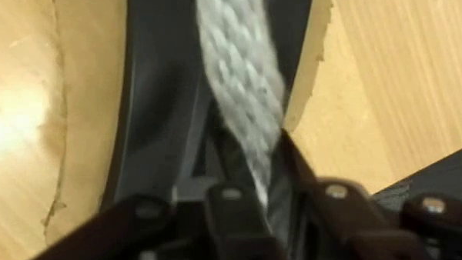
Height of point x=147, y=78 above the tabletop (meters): 0.071
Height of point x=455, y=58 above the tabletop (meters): 0.000
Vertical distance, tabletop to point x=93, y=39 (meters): 0.054
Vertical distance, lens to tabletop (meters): 0.253
